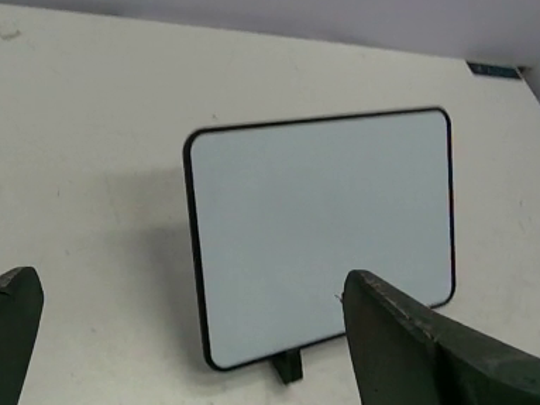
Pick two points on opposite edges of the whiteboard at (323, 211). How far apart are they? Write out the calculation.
Actual span ≈ 20.3 cm
Endpoints: (315, 119), (335, 336)
Span in pixels = √((335 − 315)² + (336 − 119)²) = 218 px
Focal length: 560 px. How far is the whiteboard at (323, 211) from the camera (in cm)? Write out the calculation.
Distance from the camera = focal length × actual span ÷ span in pixels = 560 × 20.3 ÷ 218 = 52.1 cm
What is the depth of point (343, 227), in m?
0.53
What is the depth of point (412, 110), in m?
0.54
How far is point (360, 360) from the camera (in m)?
0.13
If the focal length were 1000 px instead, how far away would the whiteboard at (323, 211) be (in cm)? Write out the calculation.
Distance from the camera = focal length × actual span ÷ span in pixels = 1000 × 20.3 ÷ 218 = 93.1 cm
